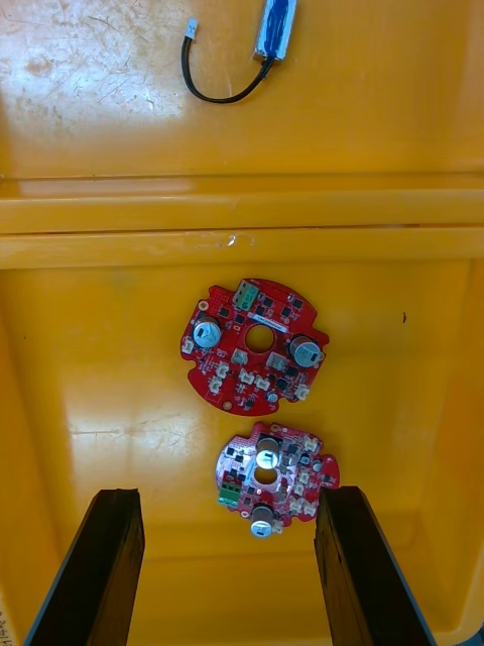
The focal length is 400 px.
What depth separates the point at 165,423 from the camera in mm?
287

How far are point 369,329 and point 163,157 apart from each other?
0.554ft

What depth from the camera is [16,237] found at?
0.172 m

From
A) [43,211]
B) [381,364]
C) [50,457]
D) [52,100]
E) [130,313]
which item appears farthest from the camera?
[50,457]

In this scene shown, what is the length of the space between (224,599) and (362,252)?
29.7 cm

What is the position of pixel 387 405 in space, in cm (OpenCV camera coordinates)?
(11.3, 6.7, 28.8)

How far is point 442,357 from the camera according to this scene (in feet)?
0.905

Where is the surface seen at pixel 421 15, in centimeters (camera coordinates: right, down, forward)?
(9.8, -15.4, 20.3)

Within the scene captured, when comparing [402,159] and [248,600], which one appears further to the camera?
[248,600]

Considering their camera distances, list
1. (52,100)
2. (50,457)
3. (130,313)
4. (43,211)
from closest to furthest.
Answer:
1. (43,211)
2. (52,100)
3. (130,313)
4. (50,457)

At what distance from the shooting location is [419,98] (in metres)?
0.216

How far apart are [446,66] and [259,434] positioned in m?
0.251

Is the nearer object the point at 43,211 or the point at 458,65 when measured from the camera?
the point at 43,211

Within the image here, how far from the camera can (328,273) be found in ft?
0.820

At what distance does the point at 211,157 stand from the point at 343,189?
86mm

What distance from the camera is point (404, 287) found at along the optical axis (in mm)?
256

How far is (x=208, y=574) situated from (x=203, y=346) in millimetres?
220

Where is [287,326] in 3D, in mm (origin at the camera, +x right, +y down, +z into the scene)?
(36, 9, 256)

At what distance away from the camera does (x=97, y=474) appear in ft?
0.995

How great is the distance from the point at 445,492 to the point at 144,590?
0.251 meters

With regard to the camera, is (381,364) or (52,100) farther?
(381,364)

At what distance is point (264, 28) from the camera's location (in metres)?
0.192

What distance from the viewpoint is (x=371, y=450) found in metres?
0.302
